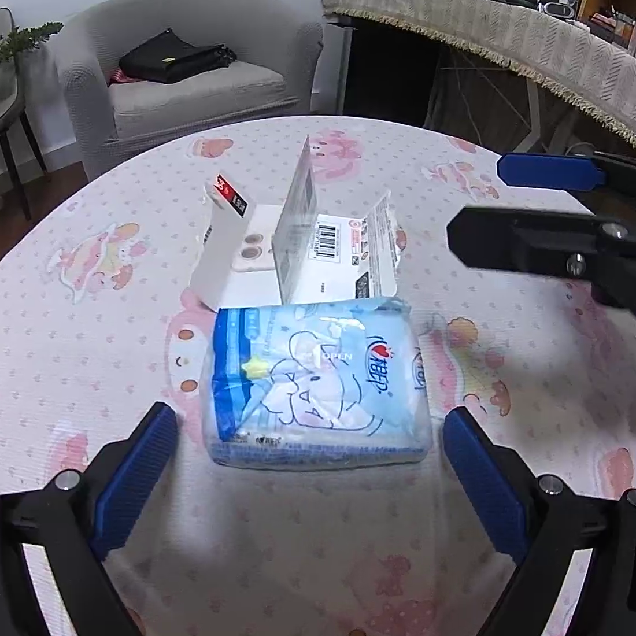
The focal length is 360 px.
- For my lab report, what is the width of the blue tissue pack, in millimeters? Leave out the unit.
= 73
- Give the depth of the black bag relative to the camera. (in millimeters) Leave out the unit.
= 804
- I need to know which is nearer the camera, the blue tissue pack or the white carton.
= blue tissue pack
